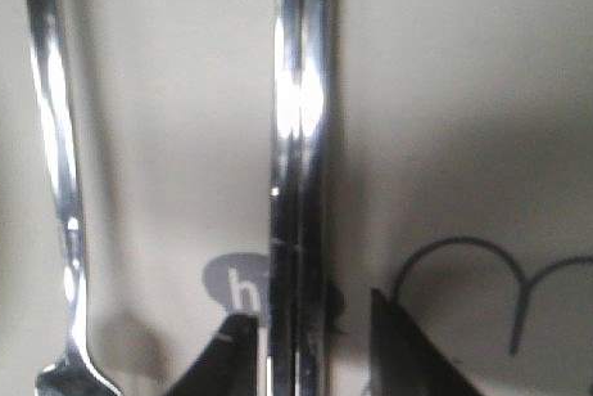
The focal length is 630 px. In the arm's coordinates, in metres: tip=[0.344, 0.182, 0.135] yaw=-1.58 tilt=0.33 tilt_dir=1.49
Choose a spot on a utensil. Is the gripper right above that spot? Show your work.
Utensil: pixel (297, 394)
Where the gripper would land: (348, 311)
Error right in the picture ≈ -0.011 m
Error up in the picture ≈ -0.021 m
Picture right, in the arm's axes = (cos(yaw), sin(yaw)) = (cos(-1.58), sin(-1.58)) = (-0.009, -1.000)
Picture up, in the arm's axes = (-sin(yaw), cos(yaw)) = (1.000, -0.009)
Move = error right × picture right + error up × picture up = -0.011 × (-0.009, -1.000) + (-0.021) × (1.000, -0.009) = (-0.021, 0.011) m
Goal = tip + move = (0.344, 0.182) + (-0.021, 0.011) = (0.323, 0.193) m
Distance to move = √((-0.021)² + 0.011²) = 0.024 m
Lined up (within 0.02 m)? 0.024 ≥ 0.02, so no
